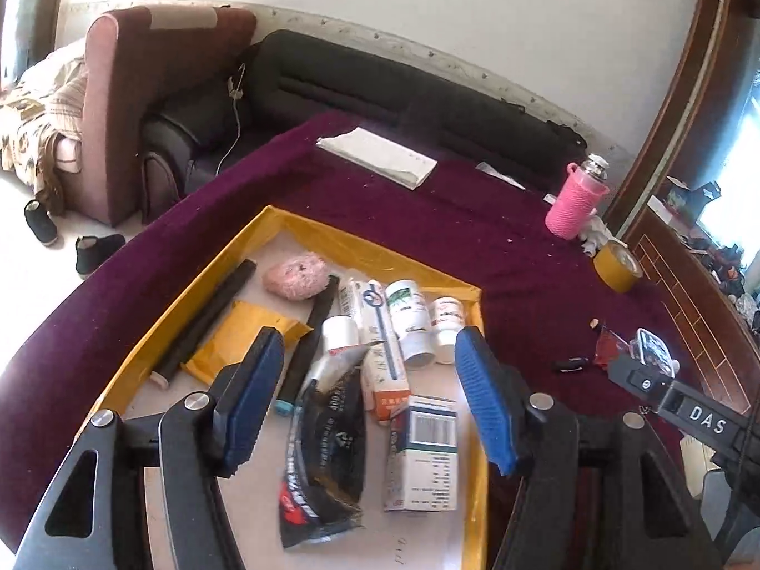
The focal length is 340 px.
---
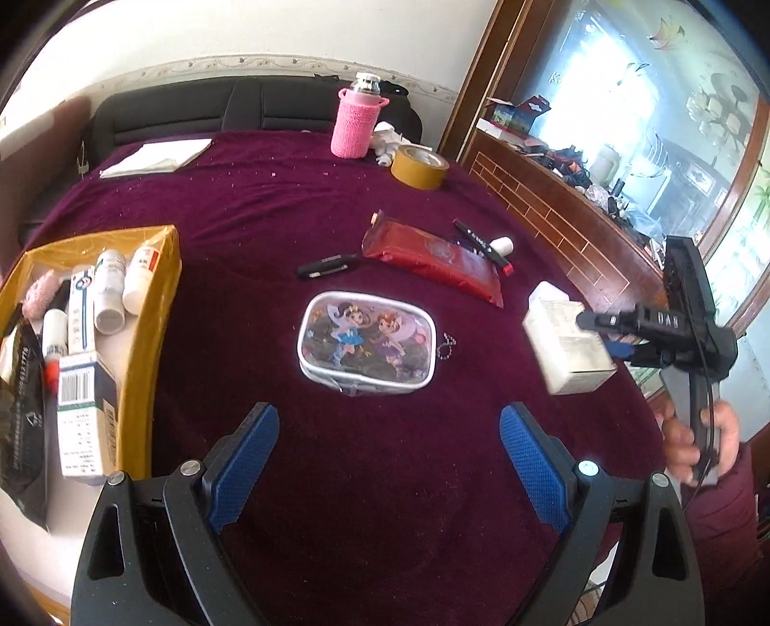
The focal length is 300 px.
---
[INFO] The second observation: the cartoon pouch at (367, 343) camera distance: 204 mm
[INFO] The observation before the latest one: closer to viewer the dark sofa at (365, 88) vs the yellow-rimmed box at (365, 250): the yellow-rimmed box
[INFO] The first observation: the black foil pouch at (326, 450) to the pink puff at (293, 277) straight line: 148 mm
